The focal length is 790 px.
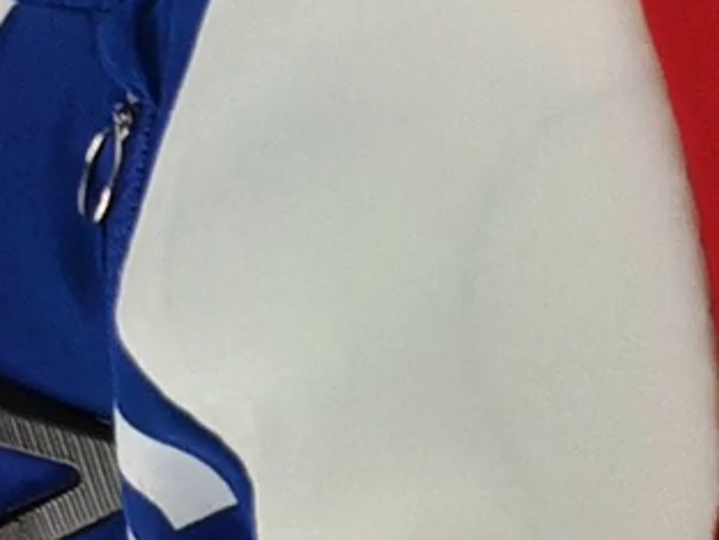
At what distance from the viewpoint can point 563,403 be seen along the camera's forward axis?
0.08 m

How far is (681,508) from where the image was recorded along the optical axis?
0.07 meters

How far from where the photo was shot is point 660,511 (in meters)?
0.07

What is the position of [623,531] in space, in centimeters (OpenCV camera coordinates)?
(2.6, 2.6, 7.3)

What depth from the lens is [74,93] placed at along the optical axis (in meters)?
0.15

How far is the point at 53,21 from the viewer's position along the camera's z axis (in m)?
0.16

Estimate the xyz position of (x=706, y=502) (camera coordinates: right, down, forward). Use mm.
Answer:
(34, 23, 70)

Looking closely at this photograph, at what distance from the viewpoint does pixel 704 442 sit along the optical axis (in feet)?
0.23

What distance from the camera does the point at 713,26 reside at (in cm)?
7.2

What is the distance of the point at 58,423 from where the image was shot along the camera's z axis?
161 mm

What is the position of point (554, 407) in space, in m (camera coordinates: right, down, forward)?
(0.020, 0.014, 0.078)

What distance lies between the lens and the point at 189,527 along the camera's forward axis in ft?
0.38
